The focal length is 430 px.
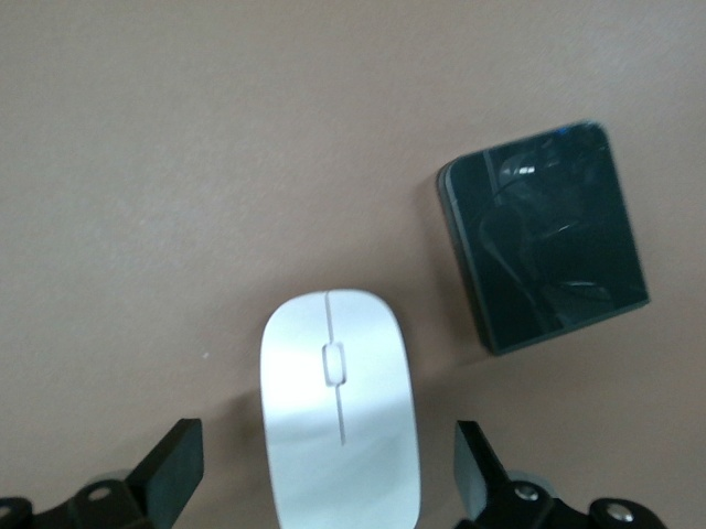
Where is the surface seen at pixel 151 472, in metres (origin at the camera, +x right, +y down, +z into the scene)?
(-0.056, 0.055, 0.116)

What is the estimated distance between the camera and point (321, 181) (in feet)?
0.587

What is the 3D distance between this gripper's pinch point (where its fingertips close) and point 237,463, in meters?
0.049

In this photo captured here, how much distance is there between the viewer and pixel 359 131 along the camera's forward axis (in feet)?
0.589

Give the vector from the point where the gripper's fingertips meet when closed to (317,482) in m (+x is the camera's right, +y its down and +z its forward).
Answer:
(-0.005, 0.019, -0.003)

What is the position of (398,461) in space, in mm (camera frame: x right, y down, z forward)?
(16, 74, 164)

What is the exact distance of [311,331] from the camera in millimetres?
165

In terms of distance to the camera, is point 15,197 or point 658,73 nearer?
point 15,197

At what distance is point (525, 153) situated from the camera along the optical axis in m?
0.171

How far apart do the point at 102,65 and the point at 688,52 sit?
0.830 feet

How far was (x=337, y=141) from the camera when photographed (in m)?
0.179

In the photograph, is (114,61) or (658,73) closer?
(114,61)

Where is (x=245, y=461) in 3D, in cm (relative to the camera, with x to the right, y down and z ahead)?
(-4.8, 8.2, 18.2)

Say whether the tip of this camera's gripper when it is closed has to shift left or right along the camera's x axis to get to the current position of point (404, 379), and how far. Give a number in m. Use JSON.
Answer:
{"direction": "right", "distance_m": 0.029}

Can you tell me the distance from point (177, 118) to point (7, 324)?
10.7 centimetres

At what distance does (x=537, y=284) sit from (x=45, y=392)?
0.205m

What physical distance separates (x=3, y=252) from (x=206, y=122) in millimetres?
95

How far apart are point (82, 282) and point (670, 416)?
269 mm

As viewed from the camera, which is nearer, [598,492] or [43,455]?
[43,455]

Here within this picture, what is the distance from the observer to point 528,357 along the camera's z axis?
19.2cm

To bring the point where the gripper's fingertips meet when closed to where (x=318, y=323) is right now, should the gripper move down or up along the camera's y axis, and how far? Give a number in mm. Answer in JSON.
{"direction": "up", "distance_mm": 41}

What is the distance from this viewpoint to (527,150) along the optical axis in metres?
0.171

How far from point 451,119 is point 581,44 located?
0.068 meters

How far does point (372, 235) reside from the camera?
18.2 cm

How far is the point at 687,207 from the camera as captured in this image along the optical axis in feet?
0.644
